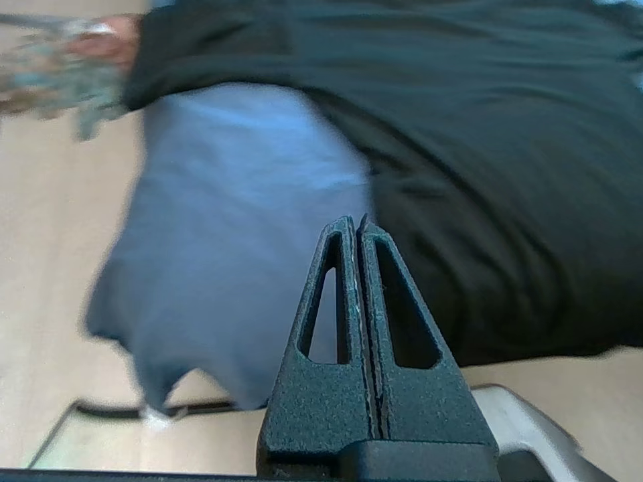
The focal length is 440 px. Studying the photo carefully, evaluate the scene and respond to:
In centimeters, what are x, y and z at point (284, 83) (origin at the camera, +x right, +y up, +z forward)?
(-3.9, 16.7, 46.4)

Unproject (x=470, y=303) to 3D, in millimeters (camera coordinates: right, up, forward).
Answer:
(145, -61, 423)

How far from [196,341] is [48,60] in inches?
41.22

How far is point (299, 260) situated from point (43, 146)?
95.2 centimetres

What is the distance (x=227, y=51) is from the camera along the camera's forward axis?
474mm

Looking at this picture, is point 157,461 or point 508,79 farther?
point 157,461

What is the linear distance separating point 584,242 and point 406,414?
0.465 metres

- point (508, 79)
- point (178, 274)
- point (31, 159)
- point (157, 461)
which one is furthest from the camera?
point (31, 159)

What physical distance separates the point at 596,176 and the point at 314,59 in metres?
0.347

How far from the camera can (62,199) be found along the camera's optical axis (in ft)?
3.213

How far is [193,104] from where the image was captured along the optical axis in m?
0.442

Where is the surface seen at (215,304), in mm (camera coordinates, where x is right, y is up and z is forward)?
(-97, -59, 395)

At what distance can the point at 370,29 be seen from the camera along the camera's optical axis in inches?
21.33

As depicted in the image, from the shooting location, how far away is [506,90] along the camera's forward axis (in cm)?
53.0

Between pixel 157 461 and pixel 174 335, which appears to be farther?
pixel 157 461

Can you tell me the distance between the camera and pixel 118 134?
108.6 centimetres

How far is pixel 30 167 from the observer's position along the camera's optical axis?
101.0cm

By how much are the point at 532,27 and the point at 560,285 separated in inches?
15.59

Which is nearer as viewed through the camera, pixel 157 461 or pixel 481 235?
pixel 481 235

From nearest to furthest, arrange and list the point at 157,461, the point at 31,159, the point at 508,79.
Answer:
the point at 508,79, the point at 157,461, the point at 31,159

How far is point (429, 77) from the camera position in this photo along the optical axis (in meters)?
0.509

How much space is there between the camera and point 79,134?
1.073 metres

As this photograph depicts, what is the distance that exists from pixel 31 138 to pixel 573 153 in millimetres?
1155
